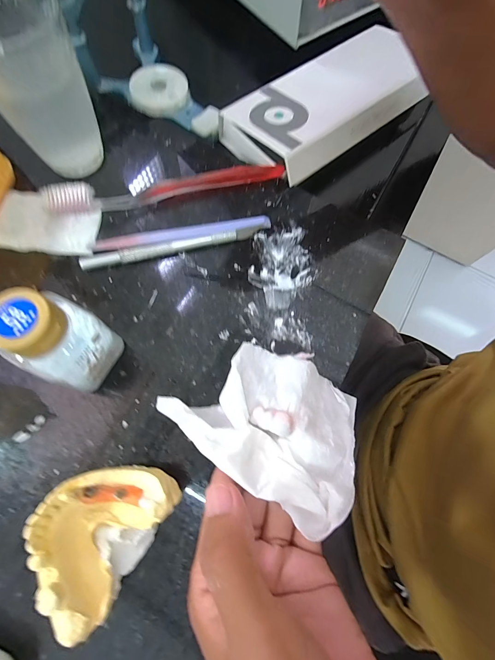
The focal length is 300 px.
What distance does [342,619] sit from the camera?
142 mm

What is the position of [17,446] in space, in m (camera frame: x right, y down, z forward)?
(-0.141, 0.071, 0.185)

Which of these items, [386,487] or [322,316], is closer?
[322,316]

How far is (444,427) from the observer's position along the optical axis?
0.990ft

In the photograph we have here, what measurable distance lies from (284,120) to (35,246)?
0.23 metres

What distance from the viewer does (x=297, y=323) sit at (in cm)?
22.0

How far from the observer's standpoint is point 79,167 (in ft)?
0.80

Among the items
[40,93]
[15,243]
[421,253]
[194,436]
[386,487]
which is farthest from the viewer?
[421,253]

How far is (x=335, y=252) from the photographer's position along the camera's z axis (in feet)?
0.79

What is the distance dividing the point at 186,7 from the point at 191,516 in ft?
1.85

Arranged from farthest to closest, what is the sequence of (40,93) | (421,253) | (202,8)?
1. (421,253)
2. (202,8)
3. (40,93)

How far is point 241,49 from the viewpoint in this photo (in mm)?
355

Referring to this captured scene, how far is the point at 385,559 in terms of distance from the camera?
1.097ft

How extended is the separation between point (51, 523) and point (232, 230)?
0.21 metres

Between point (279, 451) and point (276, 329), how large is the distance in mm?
85

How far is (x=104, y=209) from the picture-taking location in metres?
0.24

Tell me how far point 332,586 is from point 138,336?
183 mm

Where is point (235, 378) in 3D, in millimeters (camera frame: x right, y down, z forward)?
(-8, 30, 187)

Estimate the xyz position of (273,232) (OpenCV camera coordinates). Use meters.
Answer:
(0.021, -0.079, 0.244)

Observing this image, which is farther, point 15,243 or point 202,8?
point 202,8

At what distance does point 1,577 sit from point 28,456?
0.195 ft

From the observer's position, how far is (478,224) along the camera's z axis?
3.330 ft

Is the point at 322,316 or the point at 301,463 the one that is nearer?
the point at 301,463
